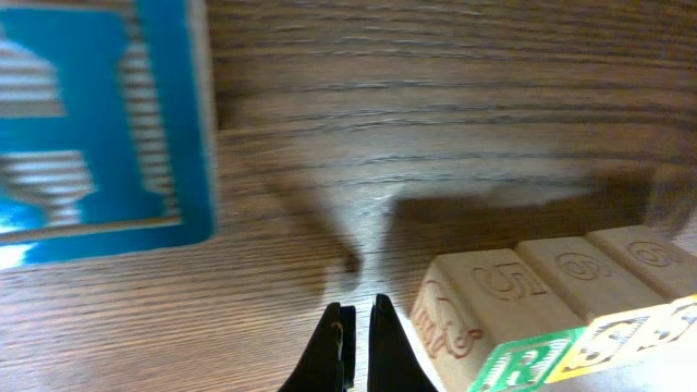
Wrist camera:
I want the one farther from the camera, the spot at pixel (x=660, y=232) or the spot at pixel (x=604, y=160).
spot at pixel (x=660, y=232)
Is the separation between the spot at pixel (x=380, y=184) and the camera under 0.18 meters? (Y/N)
Y
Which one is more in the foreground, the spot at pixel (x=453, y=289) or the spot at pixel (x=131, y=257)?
spot at pixel (x=131, y=257)
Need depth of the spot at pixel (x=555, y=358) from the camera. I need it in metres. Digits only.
0.094
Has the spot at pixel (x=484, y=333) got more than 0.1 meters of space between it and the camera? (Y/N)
N
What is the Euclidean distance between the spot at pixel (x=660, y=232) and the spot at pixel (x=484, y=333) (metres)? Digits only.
0.111
